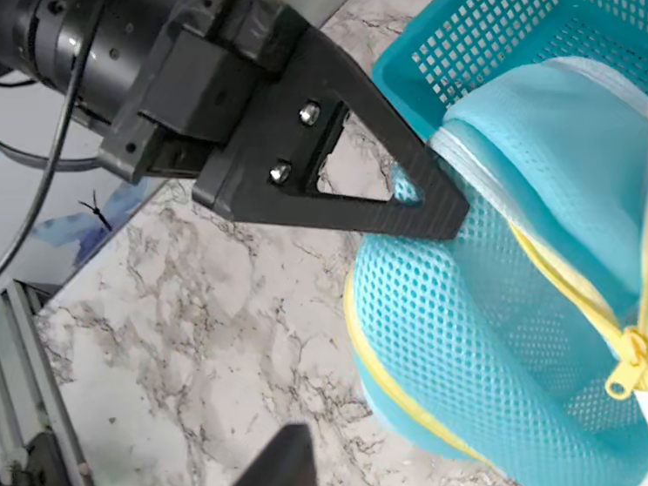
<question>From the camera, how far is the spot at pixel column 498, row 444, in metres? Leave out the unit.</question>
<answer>0.219</answer>
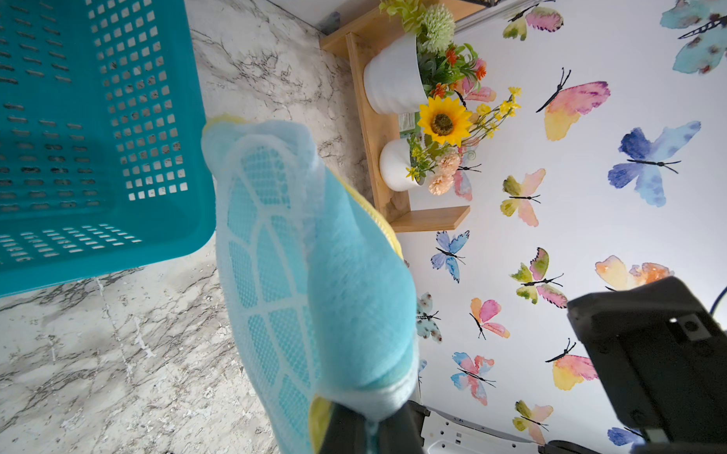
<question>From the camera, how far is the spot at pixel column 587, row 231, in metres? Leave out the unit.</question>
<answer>0.558</answer>
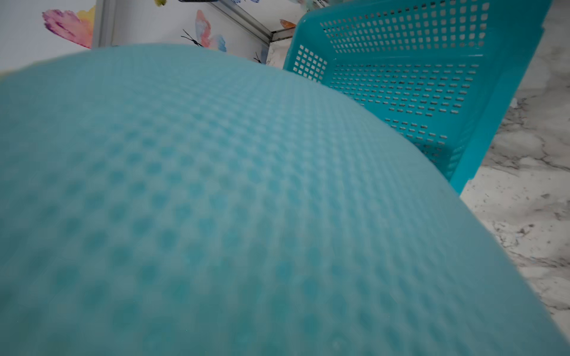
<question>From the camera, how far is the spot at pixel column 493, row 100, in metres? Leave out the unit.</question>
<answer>0.201</answer>
